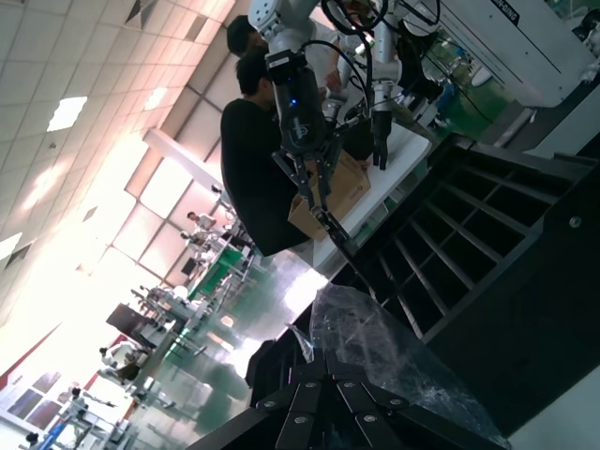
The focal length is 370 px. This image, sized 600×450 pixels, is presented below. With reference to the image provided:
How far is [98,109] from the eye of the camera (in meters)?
5.231

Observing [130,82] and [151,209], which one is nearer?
[130,82]

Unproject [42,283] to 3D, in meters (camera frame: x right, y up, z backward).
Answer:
(-5.082, -1.200, -7.234)

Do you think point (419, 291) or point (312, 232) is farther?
point (312, 232)

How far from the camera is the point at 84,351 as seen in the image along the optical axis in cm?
727.0

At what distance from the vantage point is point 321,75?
1.812 metres

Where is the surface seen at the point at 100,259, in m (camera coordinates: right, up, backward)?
(-4.041, -0.736, -7.477)

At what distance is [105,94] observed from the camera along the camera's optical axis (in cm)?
512.1

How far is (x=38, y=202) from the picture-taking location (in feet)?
17.975

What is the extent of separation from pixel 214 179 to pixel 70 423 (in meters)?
5.057

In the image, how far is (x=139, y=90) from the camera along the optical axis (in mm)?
5892

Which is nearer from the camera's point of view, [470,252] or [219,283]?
[470,252]

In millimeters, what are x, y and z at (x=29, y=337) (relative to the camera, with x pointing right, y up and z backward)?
(-5293, -2259, -7160)

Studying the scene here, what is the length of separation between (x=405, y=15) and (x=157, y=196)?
7075 millimetres

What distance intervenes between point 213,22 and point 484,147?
23.687 feet

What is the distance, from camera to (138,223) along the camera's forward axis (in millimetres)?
7472

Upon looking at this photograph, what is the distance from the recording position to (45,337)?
7.261m

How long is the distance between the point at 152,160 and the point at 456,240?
7722 mm

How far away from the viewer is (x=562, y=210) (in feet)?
1.012

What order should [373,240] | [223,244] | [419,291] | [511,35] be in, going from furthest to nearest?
[223,244] > [511,35] > [373,240] > [419,291]

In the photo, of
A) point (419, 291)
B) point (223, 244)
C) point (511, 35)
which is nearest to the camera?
point (419, 291)

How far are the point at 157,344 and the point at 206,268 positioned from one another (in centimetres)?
180.8

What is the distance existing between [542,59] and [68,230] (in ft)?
25.562
